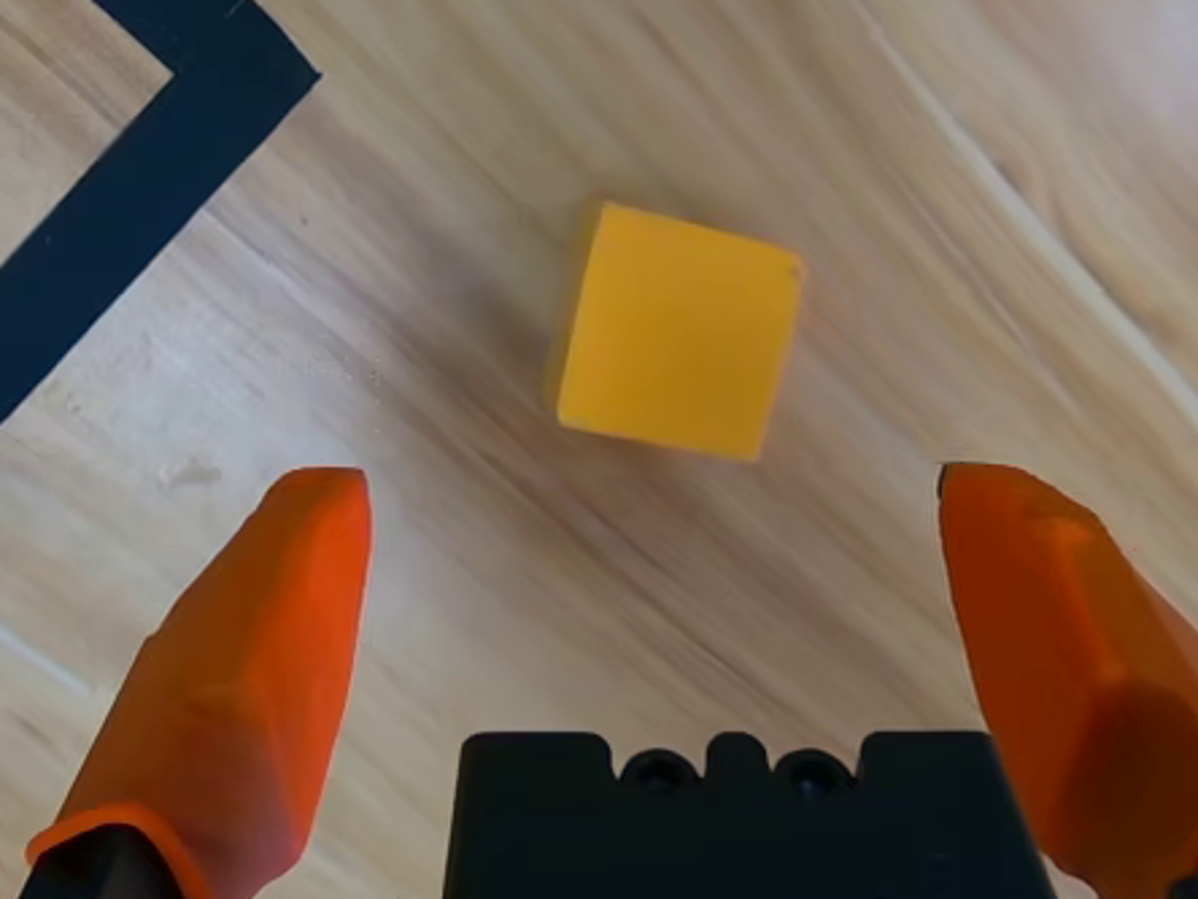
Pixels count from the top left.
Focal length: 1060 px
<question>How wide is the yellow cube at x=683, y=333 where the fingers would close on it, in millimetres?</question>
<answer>39 millimetres</answer>
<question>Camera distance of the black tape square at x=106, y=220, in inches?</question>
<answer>8.1 inches</answer>
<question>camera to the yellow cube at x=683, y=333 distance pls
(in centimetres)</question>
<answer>18.6 centimetres</answer>
